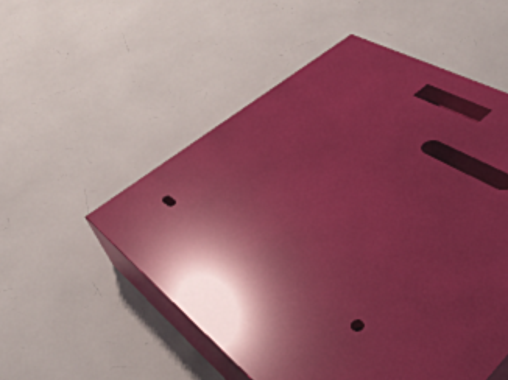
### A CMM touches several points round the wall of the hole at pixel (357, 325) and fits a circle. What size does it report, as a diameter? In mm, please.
5 millimetres

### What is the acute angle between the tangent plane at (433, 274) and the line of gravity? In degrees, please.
90 degrees

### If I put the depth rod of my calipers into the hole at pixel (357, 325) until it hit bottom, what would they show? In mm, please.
5 millimetres

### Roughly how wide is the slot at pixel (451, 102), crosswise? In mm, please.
12 millimetres

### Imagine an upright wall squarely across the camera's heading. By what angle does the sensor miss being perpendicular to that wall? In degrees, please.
47 degrees

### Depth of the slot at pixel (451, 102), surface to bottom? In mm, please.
10 millimetres

